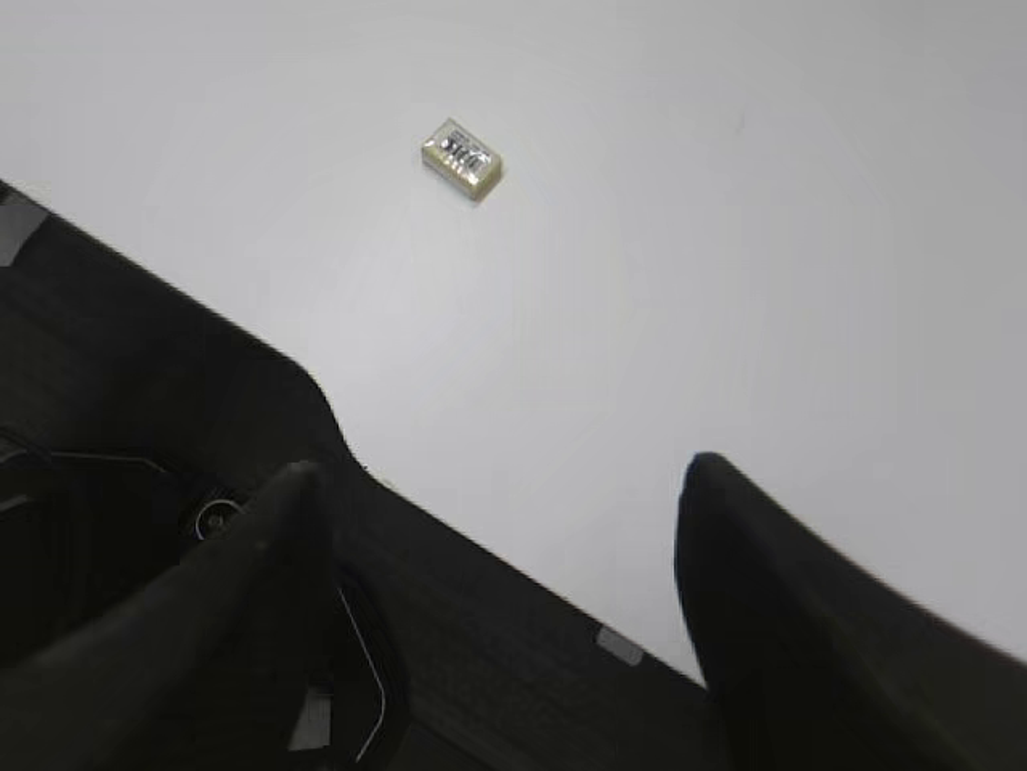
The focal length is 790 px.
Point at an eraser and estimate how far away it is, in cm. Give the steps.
Location: (461, 156)
Endpoints: (432, 135), (494, 184)
Apparent size = √((494 - 432)² + (184 - 135)²) = 79 px
Physical size ≈ 3.5 cm
Distance = focal length · physical size / apparent size = 790 · 3.5 / 79 = 35.0 cm
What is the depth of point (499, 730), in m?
0.898
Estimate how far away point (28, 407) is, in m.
0.963
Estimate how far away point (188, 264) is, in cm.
34.3
